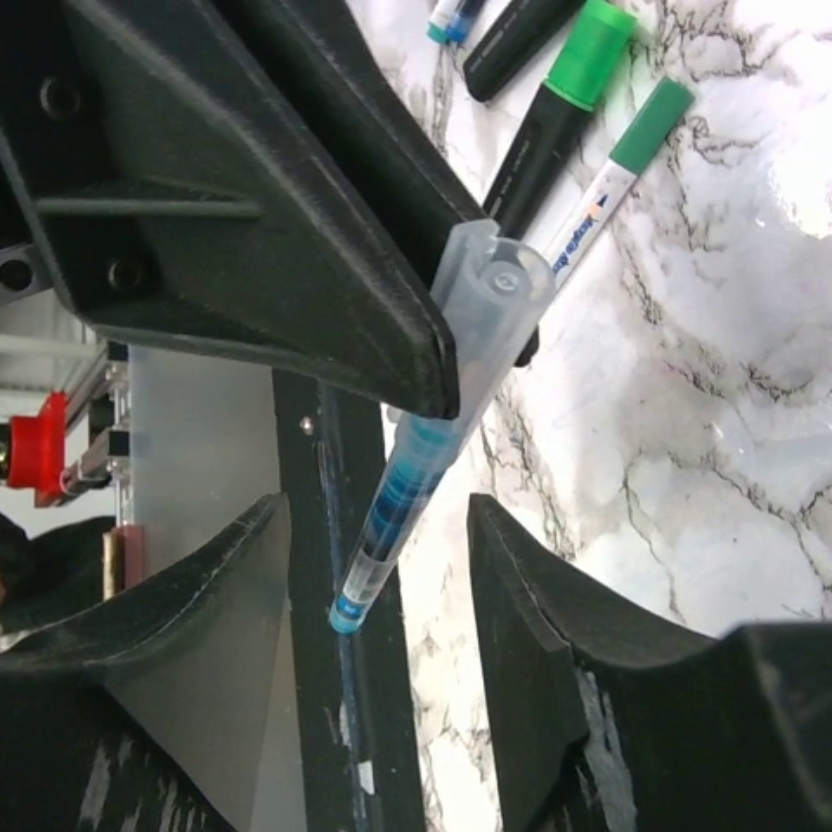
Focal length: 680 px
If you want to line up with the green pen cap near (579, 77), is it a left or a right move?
That's right.

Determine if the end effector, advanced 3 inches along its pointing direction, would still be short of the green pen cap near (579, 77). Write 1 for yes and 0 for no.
1

